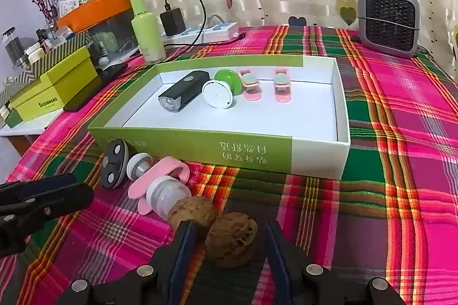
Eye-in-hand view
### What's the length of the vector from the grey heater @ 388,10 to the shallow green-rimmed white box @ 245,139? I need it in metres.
0.364m.

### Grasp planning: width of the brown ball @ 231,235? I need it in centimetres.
2.4cm.

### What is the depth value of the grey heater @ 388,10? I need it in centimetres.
22.7cm.

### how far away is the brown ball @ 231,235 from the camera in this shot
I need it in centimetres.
11.0cm.

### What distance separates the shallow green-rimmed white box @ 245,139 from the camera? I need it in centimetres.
14.6cm.

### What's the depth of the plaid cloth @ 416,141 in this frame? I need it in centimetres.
15.1cm.

